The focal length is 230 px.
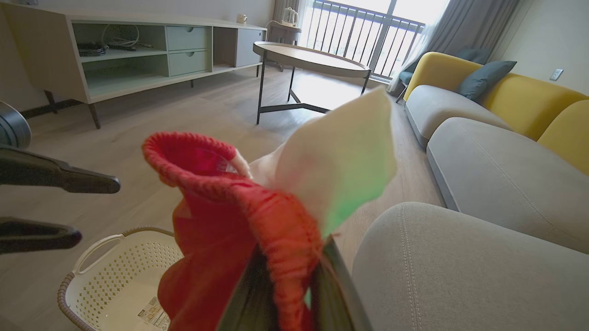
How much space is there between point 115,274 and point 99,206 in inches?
14.45

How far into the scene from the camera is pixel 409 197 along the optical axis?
111.7 cm

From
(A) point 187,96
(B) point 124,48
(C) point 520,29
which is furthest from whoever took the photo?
(C) point 520,29

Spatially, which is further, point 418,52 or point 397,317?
point 418,52

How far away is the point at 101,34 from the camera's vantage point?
1188 millimetres

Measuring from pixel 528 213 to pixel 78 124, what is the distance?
1.905 metres

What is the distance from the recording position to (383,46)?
335.5 cm

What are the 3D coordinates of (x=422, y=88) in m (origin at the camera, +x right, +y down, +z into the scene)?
(1.237, -0.730, 2.184)

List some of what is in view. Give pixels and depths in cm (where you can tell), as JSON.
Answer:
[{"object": "low sideboard", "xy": [114, 50], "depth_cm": 119.4}, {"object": "round coffee table", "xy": [308, 59], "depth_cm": 131.1}, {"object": "clothing", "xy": [230, 216]}, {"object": "basket", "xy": [119, 275], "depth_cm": 52.8}]

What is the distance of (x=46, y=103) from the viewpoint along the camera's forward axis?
47.56 inches

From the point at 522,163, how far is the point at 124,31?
204.1 centimetres

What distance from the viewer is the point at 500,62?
6.270 ft

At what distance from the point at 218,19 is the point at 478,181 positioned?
2.360 meters

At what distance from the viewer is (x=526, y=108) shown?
1.454m

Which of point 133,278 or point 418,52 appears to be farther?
point 418,52

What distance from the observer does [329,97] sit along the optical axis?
7.915 feet

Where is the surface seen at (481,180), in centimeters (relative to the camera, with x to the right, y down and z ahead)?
(69.6, 6.0, 83.4)

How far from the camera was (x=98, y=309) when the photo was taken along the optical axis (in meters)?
0.493
